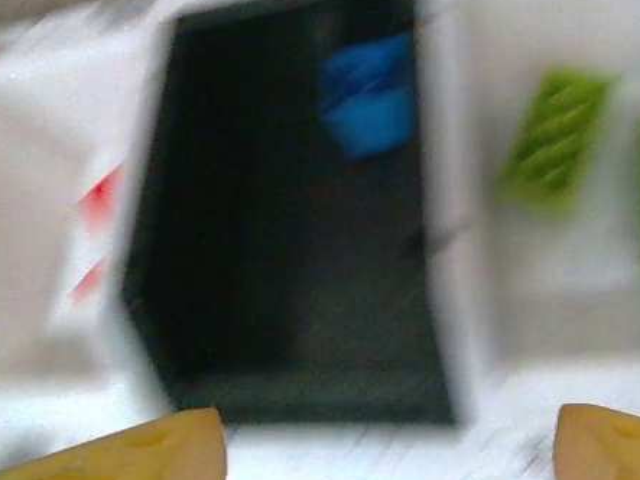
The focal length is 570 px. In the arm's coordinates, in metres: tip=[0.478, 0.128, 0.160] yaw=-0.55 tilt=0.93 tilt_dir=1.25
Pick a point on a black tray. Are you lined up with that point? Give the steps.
Black tray: at (279, 250)
Going straight down, the gripper lands at: (497, 467)
Error right in the picture ≈ -0.095 m
Error up in the picture ≈ 0.102 m
Picture right, in the arm's axes = (cos(yaw), sin(yaw)) = (cos(-0.55), sin(-0.55)) = (0.853, -0.523)
Picture up, in the arm's axes = (-sin(yaw), cos(yaw)) = (0.523, 0.853)
Move = error right · picture right + error up · picture up = -0.095 · (0.853, -0.523) + 0.102 · (0.523, 0.853) = (-0.028, 0.137) m
Target = tip + move = (0.478, 0.128) + (-0.028, 0.137) = (0.450, 0.265) m
Length of the move = √((-0.028)² + 0.137²) = 0.140 m
Lined up (within 0.02 m)? 0.140 ≥ 0.02, so no
